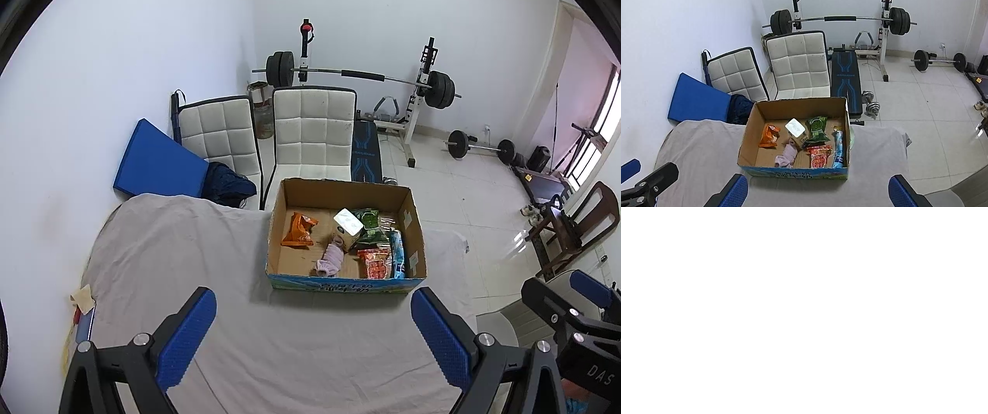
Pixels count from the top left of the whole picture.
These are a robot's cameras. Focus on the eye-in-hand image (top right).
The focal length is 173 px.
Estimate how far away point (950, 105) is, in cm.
148.7
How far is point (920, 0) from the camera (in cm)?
137.6
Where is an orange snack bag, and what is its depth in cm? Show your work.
Location: (769, 136)
Endpoints: (767, 148), (773, 125)
Size in the image = sqrt((773 - 767)^2 + (148 - 125)^2) = 24 px
True size: about 8.5 cm
Depth = focal length * true size / size in the image = 173 * 8.5 / 24 = 61.3 cm
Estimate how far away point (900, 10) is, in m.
1.276
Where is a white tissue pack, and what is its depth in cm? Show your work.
Location: (795, 128)
Endpoints: (789, 120), (804, 141)
Size in the image = sqrt((804 - 789)^2 + (141 - 120)^2) = 26 px
True size: about 7.9 cm
Depth = focal length * true size / size in the image = 173 * 7.9 / 26 = 52.6 cm
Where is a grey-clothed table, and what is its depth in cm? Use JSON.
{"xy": [875, 161], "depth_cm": 52.8}
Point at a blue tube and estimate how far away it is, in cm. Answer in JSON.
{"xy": [839, 149], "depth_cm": 52.8}
